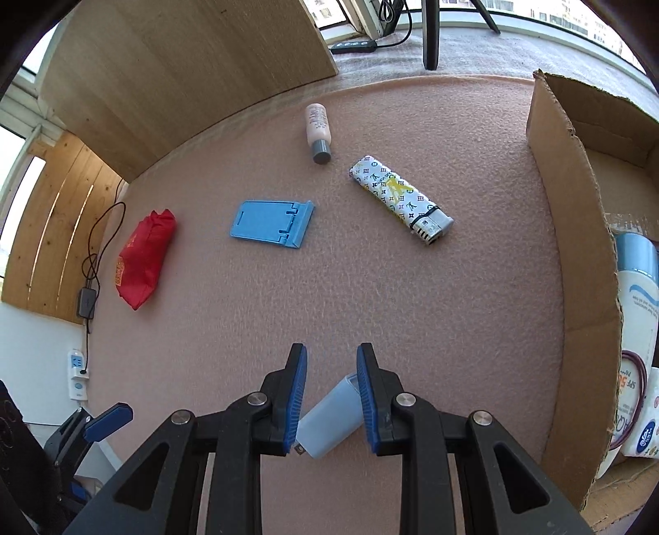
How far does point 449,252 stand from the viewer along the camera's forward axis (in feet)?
0.464

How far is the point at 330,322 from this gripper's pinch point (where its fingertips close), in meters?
0.035

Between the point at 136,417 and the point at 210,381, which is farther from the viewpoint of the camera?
the point at 136,417

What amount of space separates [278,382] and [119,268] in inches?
11.33

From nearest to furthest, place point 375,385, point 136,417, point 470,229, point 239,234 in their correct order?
point 375,385 < point 470,229 < point 239,234 < point 136,417

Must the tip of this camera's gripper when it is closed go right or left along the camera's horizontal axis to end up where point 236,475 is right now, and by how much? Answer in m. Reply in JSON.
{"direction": "left", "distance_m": 0.025}

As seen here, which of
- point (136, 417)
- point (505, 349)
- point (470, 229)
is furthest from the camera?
point (136, 417)

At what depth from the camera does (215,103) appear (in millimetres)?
274

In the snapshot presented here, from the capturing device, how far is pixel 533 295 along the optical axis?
114mm

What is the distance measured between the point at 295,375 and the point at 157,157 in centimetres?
52.6

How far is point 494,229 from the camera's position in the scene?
0.434 feet

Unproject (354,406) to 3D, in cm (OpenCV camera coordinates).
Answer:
(1.1, 5.6, 10.8)

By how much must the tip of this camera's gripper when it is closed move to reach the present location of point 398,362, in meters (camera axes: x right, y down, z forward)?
(0.038, 0.008, 0.010)

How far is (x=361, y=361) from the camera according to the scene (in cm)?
10.8

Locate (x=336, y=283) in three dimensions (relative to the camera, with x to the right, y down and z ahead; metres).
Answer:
(0.004, -0.002, 0.166)

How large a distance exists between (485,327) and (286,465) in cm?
16.1

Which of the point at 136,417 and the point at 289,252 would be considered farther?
the point at 136,417

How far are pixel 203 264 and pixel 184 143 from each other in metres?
0.296

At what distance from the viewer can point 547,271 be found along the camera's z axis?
113mm

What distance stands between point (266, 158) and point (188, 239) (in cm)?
12.3

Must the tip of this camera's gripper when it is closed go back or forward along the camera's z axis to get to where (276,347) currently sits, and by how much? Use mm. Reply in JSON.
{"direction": "forward", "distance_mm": 44}

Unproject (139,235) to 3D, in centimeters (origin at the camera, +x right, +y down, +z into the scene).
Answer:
(-22.0, -5.8, 22.8)

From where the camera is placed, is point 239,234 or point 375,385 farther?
point 239,234

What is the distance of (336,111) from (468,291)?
20.6cm

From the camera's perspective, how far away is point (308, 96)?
0.782 feet

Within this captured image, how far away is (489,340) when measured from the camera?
0.397ft

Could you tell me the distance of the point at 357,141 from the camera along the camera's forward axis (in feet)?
0.618
